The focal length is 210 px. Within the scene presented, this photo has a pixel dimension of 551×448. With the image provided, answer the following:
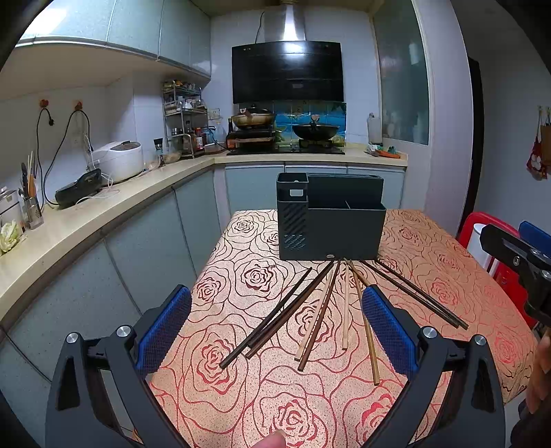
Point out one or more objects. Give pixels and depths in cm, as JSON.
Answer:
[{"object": "rose-patterned table", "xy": [241, 396], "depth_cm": 18.3}, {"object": "dark utensil holder", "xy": [331, 224], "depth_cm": 38.4}, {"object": "rice cooker", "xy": [119, 160], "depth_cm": 78.5}]

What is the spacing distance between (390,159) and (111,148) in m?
1.51

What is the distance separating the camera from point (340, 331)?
26.3cm

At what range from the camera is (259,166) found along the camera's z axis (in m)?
1.21

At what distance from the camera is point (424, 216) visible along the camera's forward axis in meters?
0.59

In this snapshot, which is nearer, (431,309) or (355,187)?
(431,309)

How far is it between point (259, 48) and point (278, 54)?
0.16 meters

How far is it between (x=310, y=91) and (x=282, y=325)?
5.166 feet

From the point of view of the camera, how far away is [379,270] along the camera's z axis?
377mm

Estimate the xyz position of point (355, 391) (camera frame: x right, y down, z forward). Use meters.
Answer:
(0.092, 0.187, 0.178)

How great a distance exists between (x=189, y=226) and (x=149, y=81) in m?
1.01

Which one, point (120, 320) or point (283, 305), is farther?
point (120, 320)

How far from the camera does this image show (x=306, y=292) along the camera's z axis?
33.8cm

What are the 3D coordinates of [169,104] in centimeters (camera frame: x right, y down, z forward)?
(-72.2, -85.5, 114.7)

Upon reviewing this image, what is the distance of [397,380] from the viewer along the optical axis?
0.581 feet

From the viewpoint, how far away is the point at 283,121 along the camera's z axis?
1559 millimetres

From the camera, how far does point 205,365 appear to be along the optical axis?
21.9cm

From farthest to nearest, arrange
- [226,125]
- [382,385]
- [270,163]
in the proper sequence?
1. [226,125]
2. [270,163]
3. [382,385]
